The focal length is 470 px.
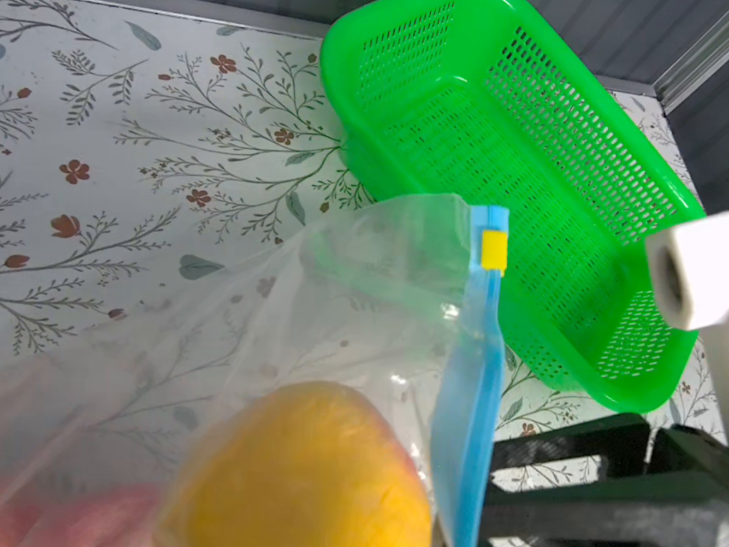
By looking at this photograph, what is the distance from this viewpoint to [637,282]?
47.3 cm

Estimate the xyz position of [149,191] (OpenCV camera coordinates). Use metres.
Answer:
(-0.147, -0.054, 0.389)

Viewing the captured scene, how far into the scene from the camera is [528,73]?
0.479 m

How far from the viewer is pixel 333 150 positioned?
1.465 feet

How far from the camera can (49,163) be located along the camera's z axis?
0.378 metres

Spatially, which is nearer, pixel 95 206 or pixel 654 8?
pixel 95 206

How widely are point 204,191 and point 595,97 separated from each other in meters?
0.365

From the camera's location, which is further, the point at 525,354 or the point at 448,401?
the point at 525,354

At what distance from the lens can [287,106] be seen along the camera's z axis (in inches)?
17.76

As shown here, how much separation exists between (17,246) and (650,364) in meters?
0.458

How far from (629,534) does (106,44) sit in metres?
0.467

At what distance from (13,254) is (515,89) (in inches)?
17.16

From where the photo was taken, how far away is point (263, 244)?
0.393m

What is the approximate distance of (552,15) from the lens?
544mm

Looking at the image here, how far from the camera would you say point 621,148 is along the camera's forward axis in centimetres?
44.8

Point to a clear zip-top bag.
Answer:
[309,282]

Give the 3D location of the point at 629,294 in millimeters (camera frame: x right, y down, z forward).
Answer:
(288, 21, 468)
